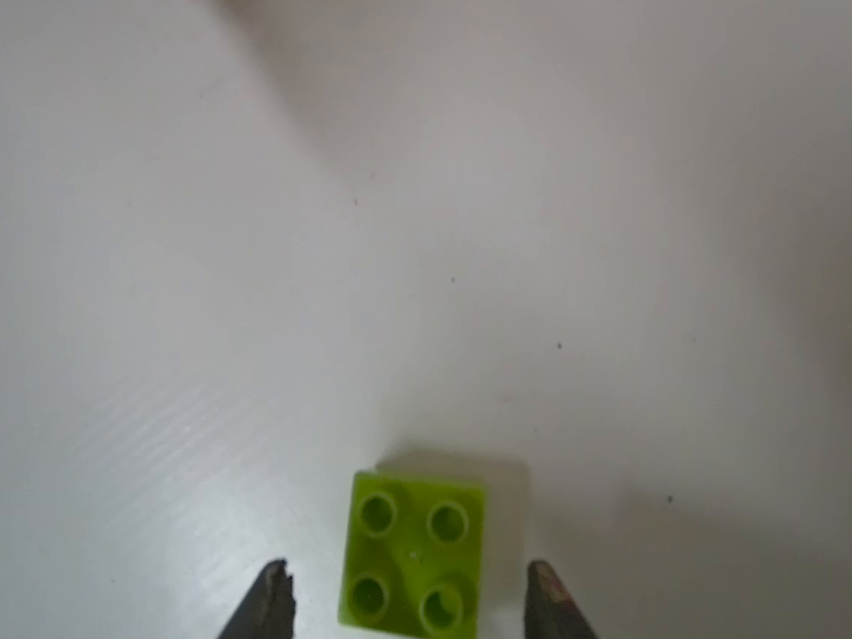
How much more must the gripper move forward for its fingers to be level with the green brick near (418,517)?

2.1 cm

